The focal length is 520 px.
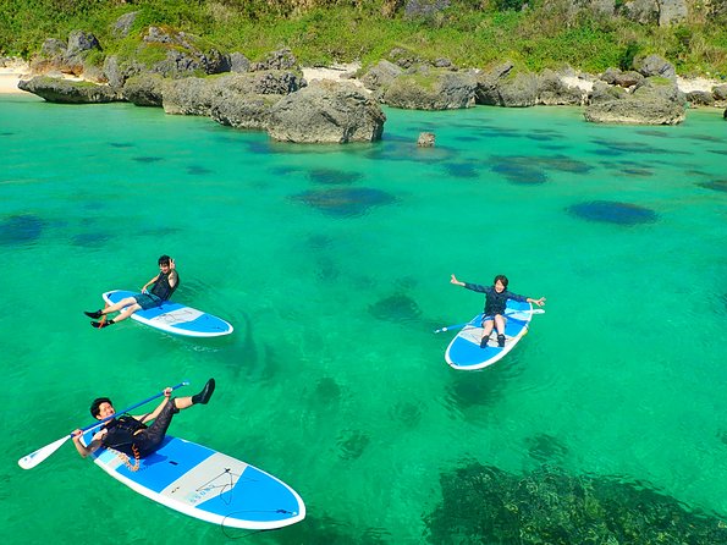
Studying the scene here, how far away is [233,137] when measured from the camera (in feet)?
118

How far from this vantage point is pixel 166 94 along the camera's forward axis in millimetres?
44938

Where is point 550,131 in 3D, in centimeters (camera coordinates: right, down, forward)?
(1528, -1154, 4227)

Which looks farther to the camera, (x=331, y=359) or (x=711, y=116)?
(x=711, y=116)

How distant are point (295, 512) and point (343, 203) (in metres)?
16.5

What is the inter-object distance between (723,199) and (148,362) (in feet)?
85.4

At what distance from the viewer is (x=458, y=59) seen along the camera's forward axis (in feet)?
232

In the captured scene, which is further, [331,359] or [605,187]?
[605,187]

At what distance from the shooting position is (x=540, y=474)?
27.3 ft

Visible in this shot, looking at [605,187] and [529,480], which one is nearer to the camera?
[529,480]

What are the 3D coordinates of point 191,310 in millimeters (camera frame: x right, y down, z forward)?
(-4132, 923, 12322)

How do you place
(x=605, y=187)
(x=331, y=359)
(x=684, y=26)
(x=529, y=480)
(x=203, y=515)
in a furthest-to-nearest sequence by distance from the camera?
(x=684, y=26) → (x=605, y=187) → (x=331, y=359) → (x=529, y=480) → (x=203, y=515)

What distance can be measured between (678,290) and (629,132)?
3222cm

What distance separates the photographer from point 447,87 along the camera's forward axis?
53.1 meters

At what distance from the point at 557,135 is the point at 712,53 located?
45.3 metres

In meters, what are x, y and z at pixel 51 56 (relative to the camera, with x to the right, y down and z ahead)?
(-37.14, -25.69, 61.14)

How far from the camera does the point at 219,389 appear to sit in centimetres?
1014

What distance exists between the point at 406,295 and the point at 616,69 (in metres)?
66.2

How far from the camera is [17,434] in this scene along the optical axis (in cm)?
871

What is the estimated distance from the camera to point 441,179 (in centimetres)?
2673

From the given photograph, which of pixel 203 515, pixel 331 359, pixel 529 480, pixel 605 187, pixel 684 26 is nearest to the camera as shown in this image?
pixel 203 515

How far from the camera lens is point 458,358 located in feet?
35.2

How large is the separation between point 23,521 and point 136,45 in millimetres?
55586
